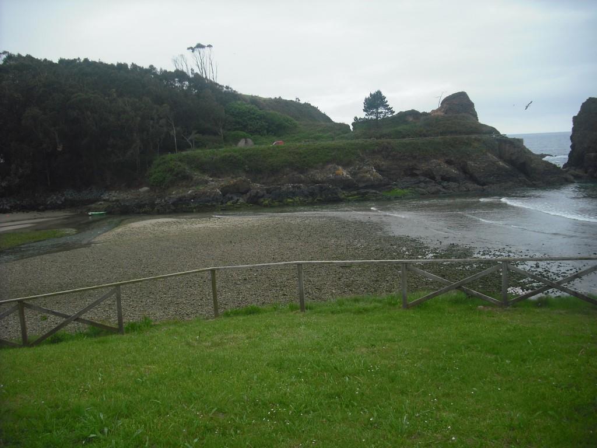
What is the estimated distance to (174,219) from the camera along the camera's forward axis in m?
39.0

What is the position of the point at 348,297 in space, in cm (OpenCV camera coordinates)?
(155, 228, 1225)

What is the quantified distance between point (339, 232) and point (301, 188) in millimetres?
28252

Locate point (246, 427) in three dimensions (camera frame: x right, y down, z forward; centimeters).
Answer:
(-60, 238, 460)

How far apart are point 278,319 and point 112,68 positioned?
82.2m

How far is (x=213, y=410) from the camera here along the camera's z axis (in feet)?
16.1

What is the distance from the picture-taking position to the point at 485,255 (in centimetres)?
1928

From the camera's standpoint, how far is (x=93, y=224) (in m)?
37.9

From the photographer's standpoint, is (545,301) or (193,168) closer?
(545,301)

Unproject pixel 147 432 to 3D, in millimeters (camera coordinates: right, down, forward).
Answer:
(-1742, 2409, 4543)

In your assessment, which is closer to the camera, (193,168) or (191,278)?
(191,278)

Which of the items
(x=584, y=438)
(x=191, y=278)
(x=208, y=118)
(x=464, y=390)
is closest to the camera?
(x=584, y=438)

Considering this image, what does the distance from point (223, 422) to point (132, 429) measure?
1.05 metres

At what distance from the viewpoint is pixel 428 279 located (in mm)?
14859

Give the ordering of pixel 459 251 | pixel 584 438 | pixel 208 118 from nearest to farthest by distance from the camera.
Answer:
pixel 584 438
pixel 459 251
pixel 208 118

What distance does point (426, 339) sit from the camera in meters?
7.09

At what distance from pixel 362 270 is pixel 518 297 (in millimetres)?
7726

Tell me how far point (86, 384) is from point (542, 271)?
1707 centimetres

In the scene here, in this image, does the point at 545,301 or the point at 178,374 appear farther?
the point at 545,301

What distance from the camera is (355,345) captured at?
6969 mm

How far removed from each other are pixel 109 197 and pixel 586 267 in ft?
180

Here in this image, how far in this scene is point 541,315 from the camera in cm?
865

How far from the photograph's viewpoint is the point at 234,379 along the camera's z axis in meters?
5.77
